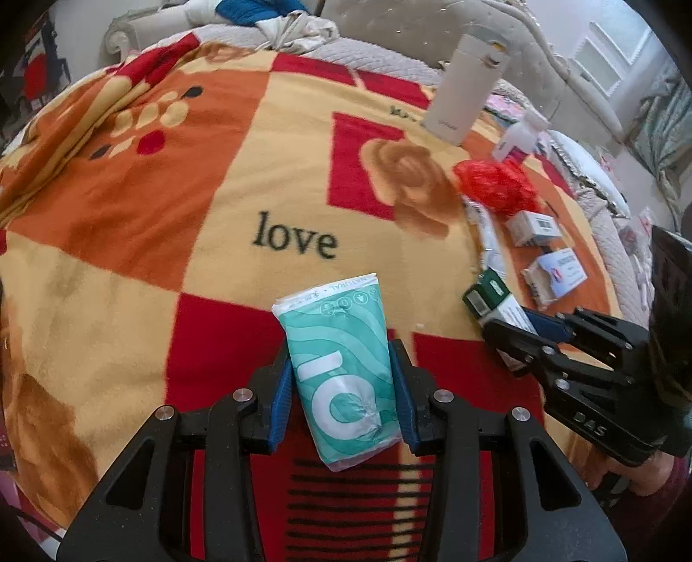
The real-world distance between the surface at (359, 444) and the surface at (559, 331) is approximately 6.1 inches.
Comparing the surface at (321, 297) with the surface at (437, 211), the nearer to the camera is the surface at (321, 297).
The distance between the lens and the surface at (219, 309) is 5.4 inches.
The nearer to the camera, of the surface at (416, 180) and the surface at (559, 331), is the surface at (559, 331).
The camera's distance to the surface at (487, 394) comes out to 5.9 inches.
The surface at (359, 444) sits 3.6 inches from the camera.
